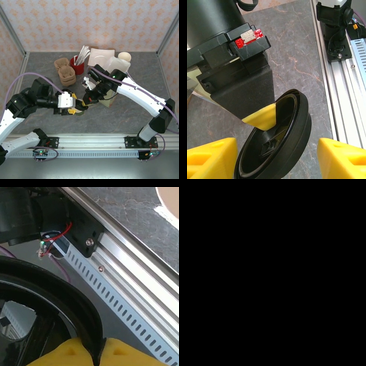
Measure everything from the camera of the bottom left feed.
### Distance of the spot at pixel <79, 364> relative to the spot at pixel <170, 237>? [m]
Around 0.275 metres, point to point.

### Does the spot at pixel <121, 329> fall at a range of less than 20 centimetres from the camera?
no

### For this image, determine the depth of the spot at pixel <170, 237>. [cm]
Around 31.3 centimetres.

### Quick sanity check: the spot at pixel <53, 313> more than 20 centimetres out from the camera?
no

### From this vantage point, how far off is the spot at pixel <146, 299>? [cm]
37.5 centimetres or so.

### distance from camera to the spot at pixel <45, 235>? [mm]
It's about 411 millimetres away.

